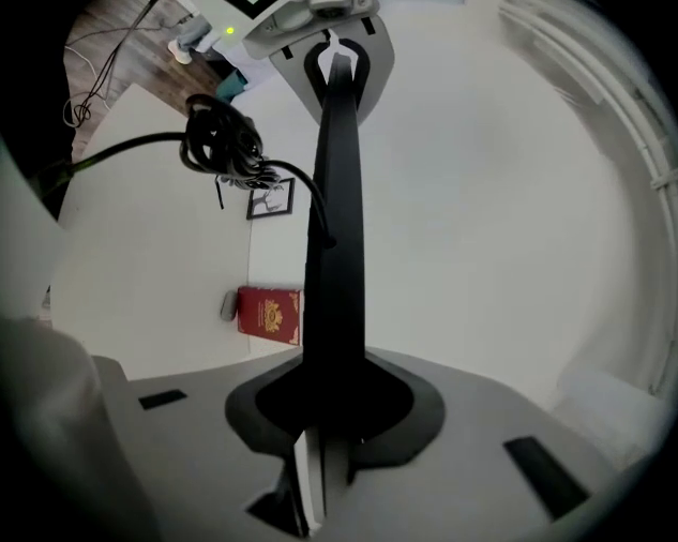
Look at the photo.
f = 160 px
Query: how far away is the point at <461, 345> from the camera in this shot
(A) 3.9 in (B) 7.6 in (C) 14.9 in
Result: C
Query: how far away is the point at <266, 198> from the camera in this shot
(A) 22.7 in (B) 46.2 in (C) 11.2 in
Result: A
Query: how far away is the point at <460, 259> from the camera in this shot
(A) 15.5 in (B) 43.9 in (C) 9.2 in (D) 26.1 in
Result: A
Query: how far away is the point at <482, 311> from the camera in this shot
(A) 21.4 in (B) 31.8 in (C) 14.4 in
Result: C
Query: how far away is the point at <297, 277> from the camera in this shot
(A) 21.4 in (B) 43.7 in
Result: A
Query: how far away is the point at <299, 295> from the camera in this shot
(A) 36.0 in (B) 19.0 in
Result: B
